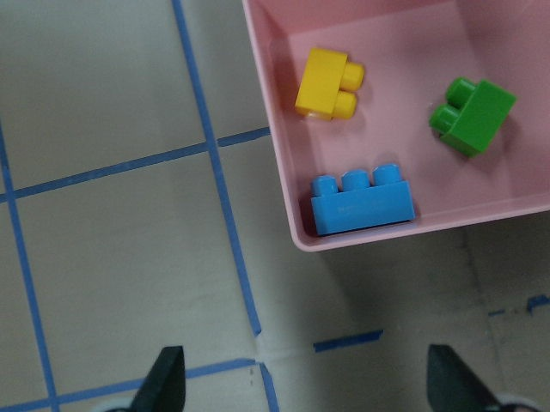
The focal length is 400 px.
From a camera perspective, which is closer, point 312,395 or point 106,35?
point 312,395

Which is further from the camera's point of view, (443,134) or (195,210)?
(195,210)

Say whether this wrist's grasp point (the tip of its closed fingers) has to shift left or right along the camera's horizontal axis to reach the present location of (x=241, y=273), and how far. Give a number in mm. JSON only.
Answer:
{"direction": "left", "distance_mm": 50}

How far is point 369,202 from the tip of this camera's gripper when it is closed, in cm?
25.0

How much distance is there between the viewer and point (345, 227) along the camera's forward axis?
1.281ft

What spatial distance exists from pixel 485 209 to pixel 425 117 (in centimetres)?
11.1

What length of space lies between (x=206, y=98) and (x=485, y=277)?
1.147ft

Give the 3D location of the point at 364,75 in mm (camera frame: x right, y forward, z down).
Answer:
(93, 423, -140)

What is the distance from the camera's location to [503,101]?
377 millimetres

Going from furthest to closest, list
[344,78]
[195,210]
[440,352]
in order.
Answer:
[195,210]
[344,78]
[440,352]

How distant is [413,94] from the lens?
418 mm

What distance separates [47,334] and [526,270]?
1.691ft

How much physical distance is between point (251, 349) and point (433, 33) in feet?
1.265

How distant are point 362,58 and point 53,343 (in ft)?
1.507

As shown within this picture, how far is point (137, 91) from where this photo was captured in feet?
1.461

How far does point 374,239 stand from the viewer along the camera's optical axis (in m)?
0.313

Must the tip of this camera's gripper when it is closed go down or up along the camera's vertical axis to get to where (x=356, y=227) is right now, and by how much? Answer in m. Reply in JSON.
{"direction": "up", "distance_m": 0.038}

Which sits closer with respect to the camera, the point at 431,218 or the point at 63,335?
the point at 431,218

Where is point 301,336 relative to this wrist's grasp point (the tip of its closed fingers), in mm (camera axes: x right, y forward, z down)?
(13, 260, 78)

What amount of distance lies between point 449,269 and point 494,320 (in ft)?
0.222

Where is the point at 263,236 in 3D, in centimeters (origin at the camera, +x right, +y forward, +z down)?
(-1.5, 42.7, 3.1)

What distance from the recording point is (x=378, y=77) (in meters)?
0.422

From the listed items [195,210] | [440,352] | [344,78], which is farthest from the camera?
[195,210]

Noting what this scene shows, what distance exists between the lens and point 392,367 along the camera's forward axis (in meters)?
0.411

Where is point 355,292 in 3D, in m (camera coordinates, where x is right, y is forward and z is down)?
(0.082, 0.417, 0.089)

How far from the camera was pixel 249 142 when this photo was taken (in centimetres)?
43.3

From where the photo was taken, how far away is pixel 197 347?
1.405 feet
